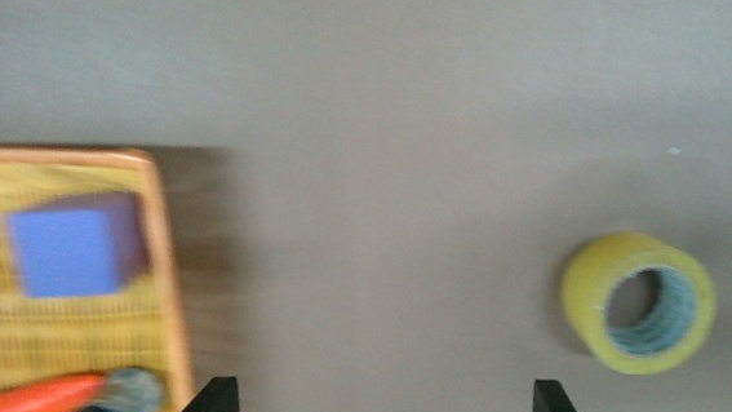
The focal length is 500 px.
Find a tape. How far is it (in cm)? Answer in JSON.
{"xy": [650, 346], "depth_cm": 41.4}
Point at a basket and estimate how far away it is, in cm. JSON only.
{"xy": [131, 327], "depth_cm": 40.7}
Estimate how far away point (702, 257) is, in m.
0.440
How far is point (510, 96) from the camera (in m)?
0.394
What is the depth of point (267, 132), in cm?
38.6
